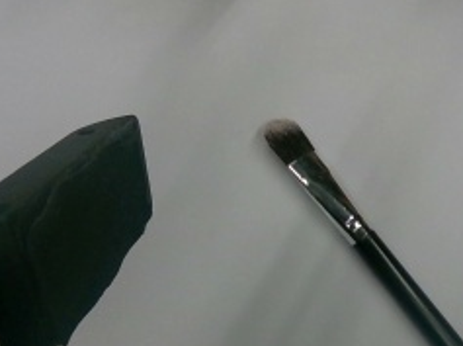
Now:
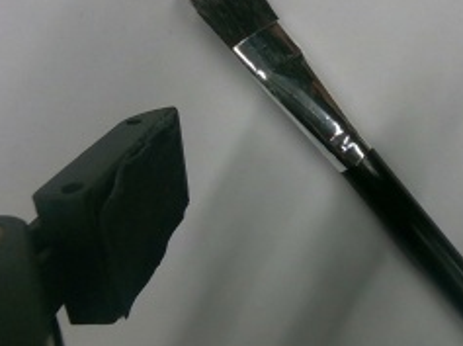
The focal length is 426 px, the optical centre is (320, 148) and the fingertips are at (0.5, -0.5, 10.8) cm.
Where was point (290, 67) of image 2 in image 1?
[321, 178]
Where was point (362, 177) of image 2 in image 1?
[367, 248]
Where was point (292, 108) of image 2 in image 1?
[322, 202]
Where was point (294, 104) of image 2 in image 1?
[323, 200]
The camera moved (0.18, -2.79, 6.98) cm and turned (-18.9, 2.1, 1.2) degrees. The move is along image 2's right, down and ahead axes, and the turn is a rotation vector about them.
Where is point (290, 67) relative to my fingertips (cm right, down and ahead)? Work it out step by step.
In image 1: (321, 178)
Lens distortion: small
Without the rotation = (321, 178) rotated by (18.9, -2.1, -1.2) degrees = (304, 35)
Shift in y = 35 − 67 = -32 px
Pixels from centre = 35 − 148 = -113 px
Depth = (focal length × move down − pixels from centre × move ahead) ÷ shift = (426 × (-2.79) − (-113) × 6.98) ÷ (-32) = (-1188.54 − (-788.74)) ÷ (-32) = -399.8 ÷ (-32) = 12.5 cm
Right of the camera = (x − centre x) × depth ÷ focal length = (290 − 320) × 12.5 ÷ 426 = -0.9 cm
Down from the camera = (y − centre y) × depth ÷ focal length = (67 − 148) × 12.5 ÷ 426 = -2.4 cm
From the fingertips = (right, down, depth) − fingertips = (-0.9, -2.4, 12.5) − (0.5, -0.5, 10.8) = (-1.4, -1.9, 1.7) cm
Is that point where the fingertips would close? no
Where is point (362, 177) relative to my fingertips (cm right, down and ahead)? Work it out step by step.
In image 1: (367, 248)
Lens distortion: small
Without the rotation = (367, 248) rotated by (18.9, -2.1, -1.2) degrees = (351, 105)
Shift in y = 105 − 177 = -72 px
Pixels from centre = 105 − 148 = -43 px
Depth = (focal length × move down − pixels from centre × move ahead) ÷ shift = (426 × (-2.79) − (-43) × 6.98) ÷ (-72) = (-1188.54 − (-300.14)) ÷ (-72) = -888.4 ÷ (-72) = 12.3 cm
Right of the camera = (x − centre x) × depth ÷ focal length = (362 − 320) × 12.3 ÷ 426 = 1.2 cm
Down from the camera = (y − centre y) × depth ÷ focal length = (177 − 148) × 12.3 ÷ 426 = 0.8 cm
From the fingertips = (right, down, depth) − fingertips = (1.2, 0.8, 12.3) − (0.5, -0.5, 10.8) = (0.7, 1.3, 1.5) cm
Is that point where the fingertips would close? maybe
